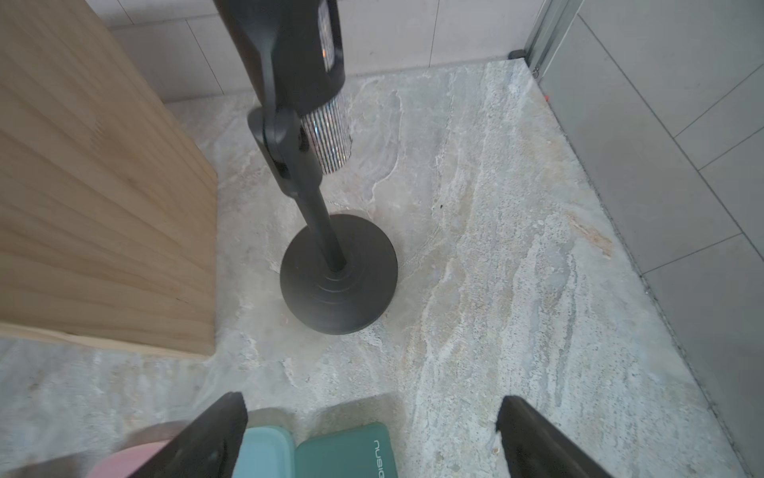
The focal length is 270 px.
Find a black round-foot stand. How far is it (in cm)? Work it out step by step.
Pixel: (338, 301)
Endpoints: (285, 300), (394, 250)
Size in the image = sqrt((394 - 285)^2 + (300 - 250)^2) = 120 px
True size: about 11.1 cm
Distance = focal length * true size / size in the image = 270 * 11.1 / 120 = 25.0 cm
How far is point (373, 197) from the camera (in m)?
0.301
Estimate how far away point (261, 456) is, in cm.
20.0
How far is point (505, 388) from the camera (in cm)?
22.4
